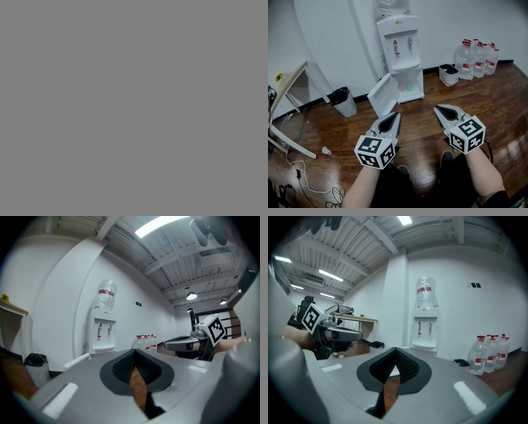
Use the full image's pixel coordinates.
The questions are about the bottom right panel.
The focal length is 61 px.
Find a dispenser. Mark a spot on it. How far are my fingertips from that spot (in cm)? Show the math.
Where the fingertips would meet: at (393, 346), depth ~ 10.7 cm
Dispenser: at (426, 326), depth ~ 62.0 cm
Forward = object depth - fingertip depth = 62.0 - 10.7 = 51.3 cm
Right of the fingertips ~ 31.6 cm
Down from the fingertips ~ 3.6 cm
Distance = sqrt(forward**2 + right**2 + down**2) = sqrt(51.3**2 + 31.6**2 + 3.6**2) = 60.4 cm
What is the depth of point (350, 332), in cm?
13.5
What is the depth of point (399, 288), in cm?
109.1
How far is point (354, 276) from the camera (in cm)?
265.8
